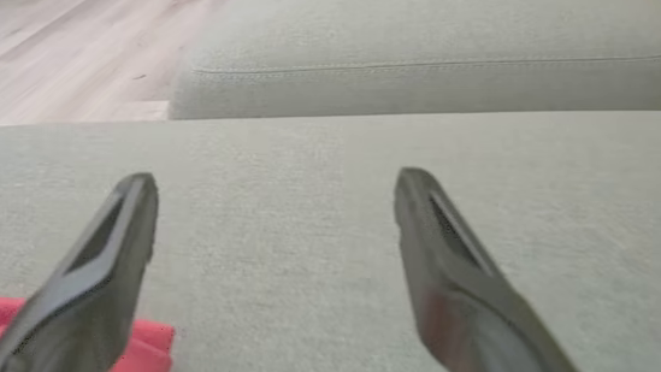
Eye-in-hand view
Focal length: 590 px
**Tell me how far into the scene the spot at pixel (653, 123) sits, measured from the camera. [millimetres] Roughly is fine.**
380 millimetres

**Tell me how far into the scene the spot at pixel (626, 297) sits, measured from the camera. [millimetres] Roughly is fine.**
246 millimetres

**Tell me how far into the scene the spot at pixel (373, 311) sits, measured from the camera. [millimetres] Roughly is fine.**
247 millimetres

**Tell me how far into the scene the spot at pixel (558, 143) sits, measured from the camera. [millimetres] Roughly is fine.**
356 millimetres

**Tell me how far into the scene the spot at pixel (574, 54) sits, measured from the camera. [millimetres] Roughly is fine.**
565 millimetres

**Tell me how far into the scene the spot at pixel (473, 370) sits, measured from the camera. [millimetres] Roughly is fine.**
78 millimetres

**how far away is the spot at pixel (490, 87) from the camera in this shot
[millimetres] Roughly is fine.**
572 millimetres

